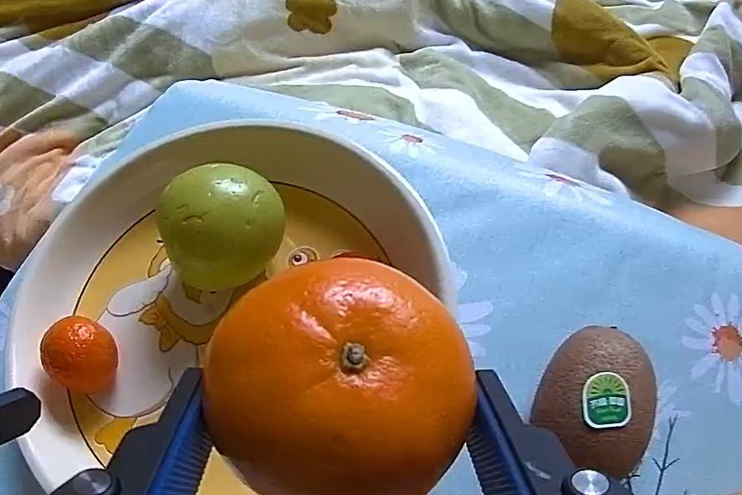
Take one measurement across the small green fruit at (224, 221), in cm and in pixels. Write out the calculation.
Real size ≈ 5.2 cm
Edge pixels: (165, 251), (278, 195)
Apparent size = √((278 − 165)² + (251 − 195)²) = 126 px
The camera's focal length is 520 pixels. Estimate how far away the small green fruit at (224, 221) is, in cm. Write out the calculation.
Depth = focal length × real size ÷ apparent size = 520 × 5.2 ÷ 126 = 21.5 cm
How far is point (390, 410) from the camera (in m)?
0.088
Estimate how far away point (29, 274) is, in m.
0.221
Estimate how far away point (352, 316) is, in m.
0.097
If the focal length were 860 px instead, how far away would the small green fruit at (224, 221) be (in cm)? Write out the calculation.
Depth = focal length × real size ÷ apparent size = 860 × 5.2 ÷ 126 = 35.5 cm
